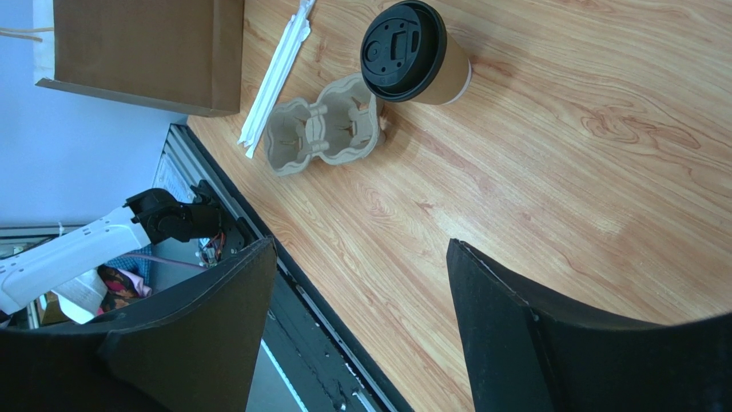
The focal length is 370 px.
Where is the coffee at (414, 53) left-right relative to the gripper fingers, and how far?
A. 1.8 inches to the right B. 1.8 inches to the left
A. 1.8 inches to the right
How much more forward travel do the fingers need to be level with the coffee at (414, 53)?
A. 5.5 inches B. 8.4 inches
B. 8.4 inches
